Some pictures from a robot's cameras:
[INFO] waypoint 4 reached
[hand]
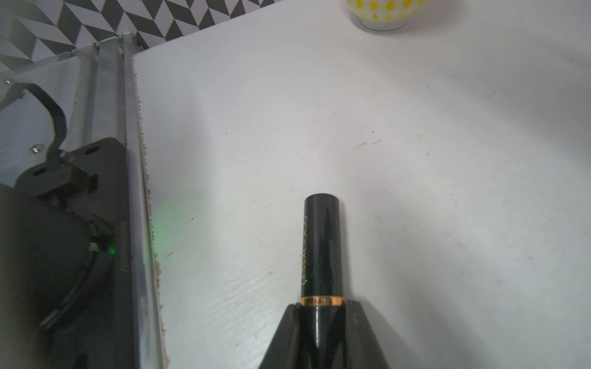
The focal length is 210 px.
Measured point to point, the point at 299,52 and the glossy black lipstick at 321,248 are 22 cm apart.
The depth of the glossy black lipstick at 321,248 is 10 cm.
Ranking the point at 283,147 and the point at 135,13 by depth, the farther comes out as the point at 135,13.
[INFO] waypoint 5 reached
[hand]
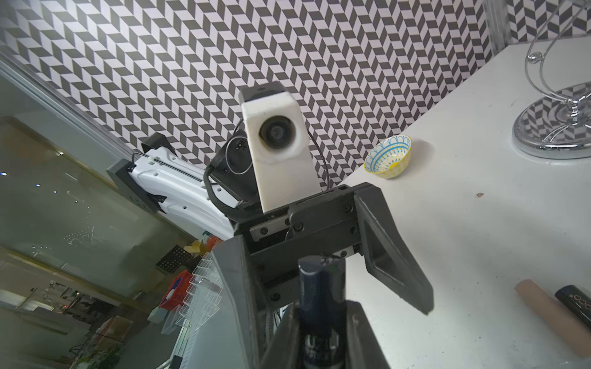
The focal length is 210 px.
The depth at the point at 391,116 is 64 cm.
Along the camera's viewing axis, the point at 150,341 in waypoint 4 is 11 cm out.
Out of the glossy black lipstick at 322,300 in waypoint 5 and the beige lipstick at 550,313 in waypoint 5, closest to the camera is the glossy black lipstick.
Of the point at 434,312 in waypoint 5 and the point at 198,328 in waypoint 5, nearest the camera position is the point at 434,312 in waypoint 5.
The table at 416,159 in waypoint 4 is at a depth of 15 cm.
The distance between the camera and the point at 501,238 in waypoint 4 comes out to 12 cm.
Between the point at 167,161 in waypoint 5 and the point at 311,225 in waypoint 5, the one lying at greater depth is the point at 167,161 in waypoint 5.
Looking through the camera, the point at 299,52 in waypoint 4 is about 23 cm away.
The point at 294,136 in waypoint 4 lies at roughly 17 cm from the camera.
